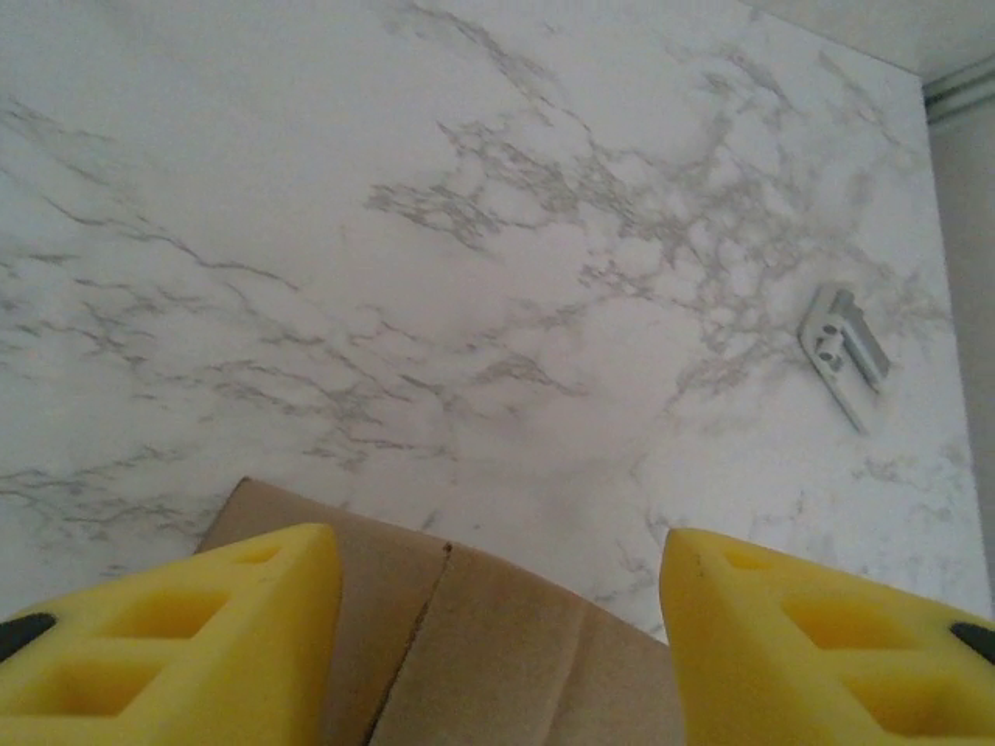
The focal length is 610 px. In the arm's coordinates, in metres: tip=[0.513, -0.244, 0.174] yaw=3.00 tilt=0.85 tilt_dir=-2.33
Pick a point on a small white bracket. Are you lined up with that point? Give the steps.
Small white bracket: pixel (843, 348)
Spot straight below the gripper: (459, 548)
Gap right in the image: about 0.373 m
Gap up in the image: about 0.094 m
Image right, in the arm's axes = (cos(yaw), sin(yaw)) = (cos(3.00), sin(3.00)) = (-0.990, 0.141)
Image up, in the arm's axes = (-sin(yaw), cos(yaw)) = (-0.141, -0.990)
Move = gap right * image right + gap up * image up = 0.373 * (-0.990, 0.141) + 0.094 * (-0.141, -0.990) = (-0.383, -0.040) m
Goal = tip + move = (0.513, -0.244) + (-0.383, -0.040) = (0.130, -0.284) m
Length of the move = sqrt((-0.383)^2 + (-0.040)^2) = 0.385 m
Lined up (within 0.02 m)? 0.385 >= 0.02, so no
